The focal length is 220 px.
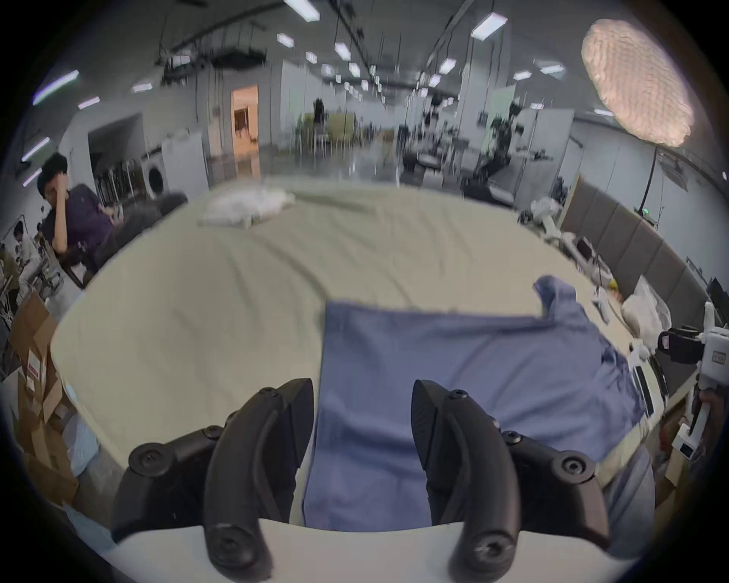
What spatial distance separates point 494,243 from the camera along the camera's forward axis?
57.4 cm

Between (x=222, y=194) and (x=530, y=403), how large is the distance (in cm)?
117.4

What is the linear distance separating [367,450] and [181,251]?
0.592 meters

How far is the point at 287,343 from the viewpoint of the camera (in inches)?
10.87

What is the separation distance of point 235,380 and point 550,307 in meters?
0.614

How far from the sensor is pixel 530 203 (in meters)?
2.312

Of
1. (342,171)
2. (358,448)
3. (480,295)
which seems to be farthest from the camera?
(342,171)

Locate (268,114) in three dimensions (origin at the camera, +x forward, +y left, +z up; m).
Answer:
(4.496, 2.842, 5.243)

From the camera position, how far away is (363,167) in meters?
3.614

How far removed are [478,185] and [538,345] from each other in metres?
2.495

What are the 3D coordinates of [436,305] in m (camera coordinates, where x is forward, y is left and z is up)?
(0.355, -0.122, -0.023)

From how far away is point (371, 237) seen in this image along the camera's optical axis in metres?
0.500

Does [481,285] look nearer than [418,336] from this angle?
No

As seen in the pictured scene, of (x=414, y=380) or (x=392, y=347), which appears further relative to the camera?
(x=392, y=347)

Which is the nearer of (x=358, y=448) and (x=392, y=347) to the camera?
(x=358, y=448)

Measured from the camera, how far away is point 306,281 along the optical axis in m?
0.370

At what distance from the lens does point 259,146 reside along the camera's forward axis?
518.5cm

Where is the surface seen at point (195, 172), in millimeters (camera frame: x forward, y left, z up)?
(1607, 1830, 1301)

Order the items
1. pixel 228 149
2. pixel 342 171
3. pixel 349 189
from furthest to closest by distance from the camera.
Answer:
1. pixel 228 149
2. pixel 342 171
3. pixel 349 189

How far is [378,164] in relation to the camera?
3.857 m

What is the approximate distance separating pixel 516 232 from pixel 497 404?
2.470 feet

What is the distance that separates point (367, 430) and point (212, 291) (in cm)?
34.3

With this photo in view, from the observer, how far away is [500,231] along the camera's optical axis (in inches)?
26.42
